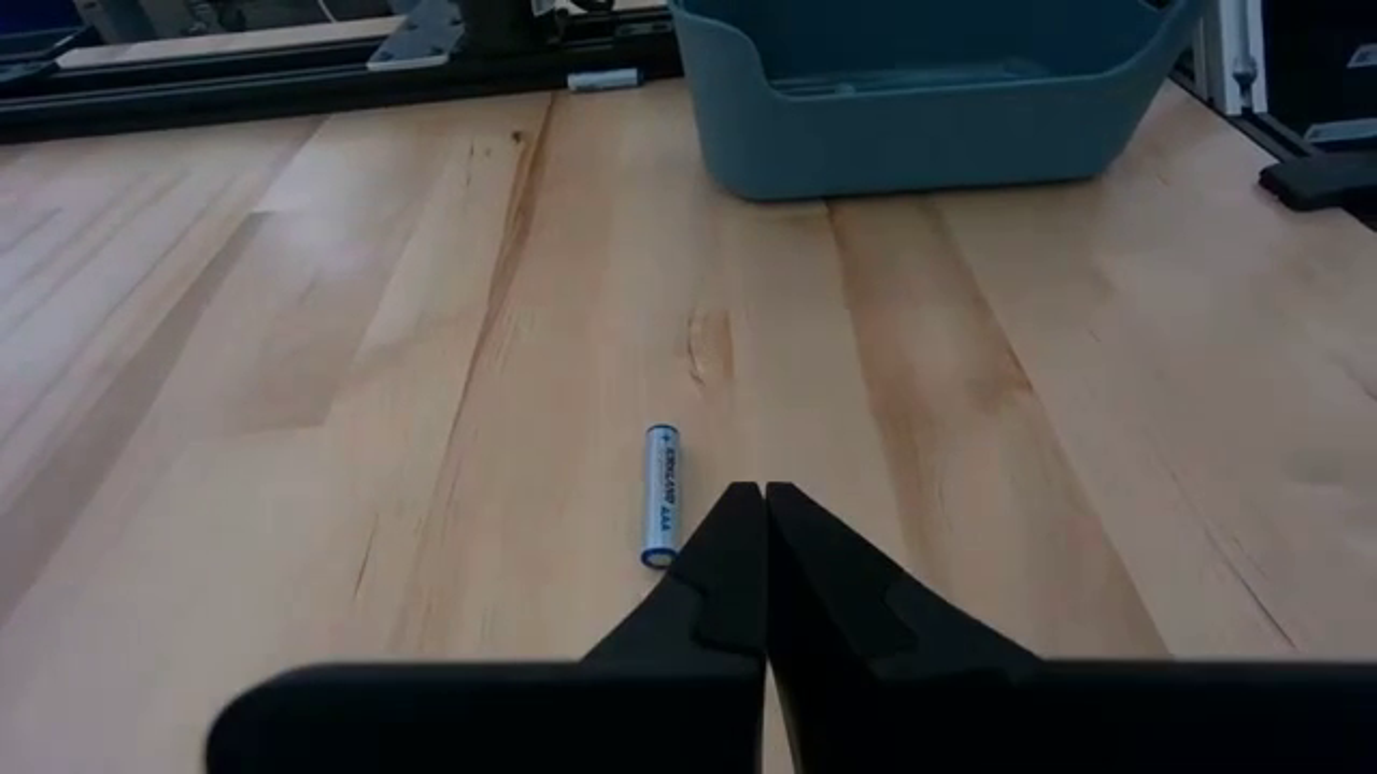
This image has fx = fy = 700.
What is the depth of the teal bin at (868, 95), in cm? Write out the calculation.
True size ≈ 17.5 cm
Edges: (693, 99), (1152, 99)
Size in pixels = 1152 − 693 = 459 px
Distance = focal length × true size / size in pixels = 700 × 17.5 / 459 = 26.7 cm
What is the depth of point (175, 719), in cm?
16.5
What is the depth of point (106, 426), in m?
0.241
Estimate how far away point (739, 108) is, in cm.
26.9
